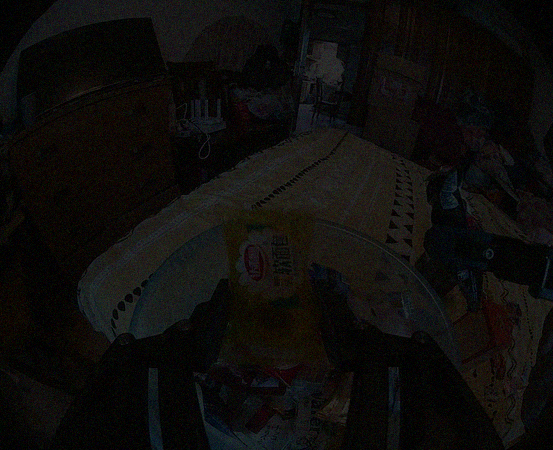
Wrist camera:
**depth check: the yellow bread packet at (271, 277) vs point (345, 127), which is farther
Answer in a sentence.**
The more distant is point (345, 127).

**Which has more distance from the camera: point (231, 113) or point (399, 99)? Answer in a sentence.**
That's point (231, 113).

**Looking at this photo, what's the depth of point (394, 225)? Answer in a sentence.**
It's roughly 527 millimetres from the lens.

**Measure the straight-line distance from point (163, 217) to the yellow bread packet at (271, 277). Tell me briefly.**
approx 405 millimetres

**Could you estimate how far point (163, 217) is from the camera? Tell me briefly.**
Somewhere near 415 millimetres.

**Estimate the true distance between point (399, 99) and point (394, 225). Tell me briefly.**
Roughly 1366 millimetres in a straight line.

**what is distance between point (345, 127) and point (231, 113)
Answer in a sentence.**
They're about 1071 millimetres apart.

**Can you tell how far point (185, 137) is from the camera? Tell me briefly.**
Somewhere near 1031 millimetres.

